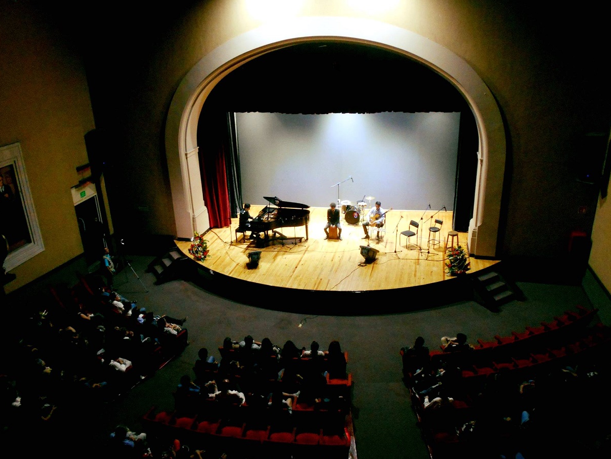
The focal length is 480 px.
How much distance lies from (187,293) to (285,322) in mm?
2555

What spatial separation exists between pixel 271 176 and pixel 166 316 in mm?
6682

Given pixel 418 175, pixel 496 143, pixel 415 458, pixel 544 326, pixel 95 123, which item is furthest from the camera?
pixel 418 175

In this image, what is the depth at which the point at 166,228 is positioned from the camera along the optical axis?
12274 mm

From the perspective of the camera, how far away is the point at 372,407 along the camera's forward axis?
7258 mm

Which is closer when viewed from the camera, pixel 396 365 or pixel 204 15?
pixel 396 365

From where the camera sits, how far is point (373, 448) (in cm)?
650

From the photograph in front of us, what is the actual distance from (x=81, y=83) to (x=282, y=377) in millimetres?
8381

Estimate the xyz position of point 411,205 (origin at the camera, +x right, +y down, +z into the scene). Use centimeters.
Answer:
(310, -70, 1402)

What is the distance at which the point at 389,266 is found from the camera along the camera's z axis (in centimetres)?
1076

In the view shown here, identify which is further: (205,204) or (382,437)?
(205,204)

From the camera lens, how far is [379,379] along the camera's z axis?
25.8 ft

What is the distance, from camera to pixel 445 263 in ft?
35.2

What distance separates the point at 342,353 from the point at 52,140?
24.8 ft

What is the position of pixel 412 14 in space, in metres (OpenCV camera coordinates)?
(2.10, -4.22, 9.46)

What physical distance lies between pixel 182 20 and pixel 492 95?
263 inches

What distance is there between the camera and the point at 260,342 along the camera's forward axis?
897 centimetres

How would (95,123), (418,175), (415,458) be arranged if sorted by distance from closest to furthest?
(415,458) < (95,123) < (418,175)

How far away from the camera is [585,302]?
9.66 m

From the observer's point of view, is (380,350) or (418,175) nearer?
(380,350)

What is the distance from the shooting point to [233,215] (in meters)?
14.1

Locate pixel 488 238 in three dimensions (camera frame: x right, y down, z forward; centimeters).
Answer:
(405, 20, 1057)

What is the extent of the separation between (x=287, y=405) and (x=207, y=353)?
2.37 metres
